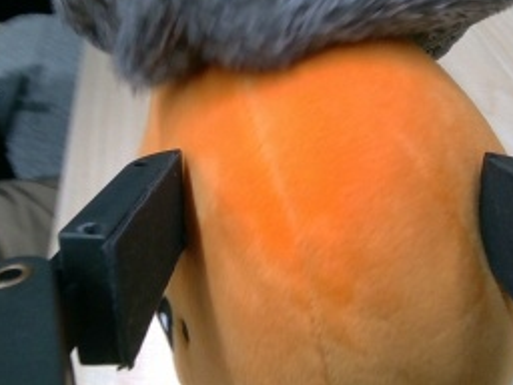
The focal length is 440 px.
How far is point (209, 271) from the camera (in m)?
0.083
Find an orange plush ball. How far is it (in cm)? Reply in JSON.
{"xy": [335, 291], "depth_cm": 8.7}
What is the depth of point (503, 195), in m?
0.082
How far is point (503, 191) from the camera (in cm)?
8.2
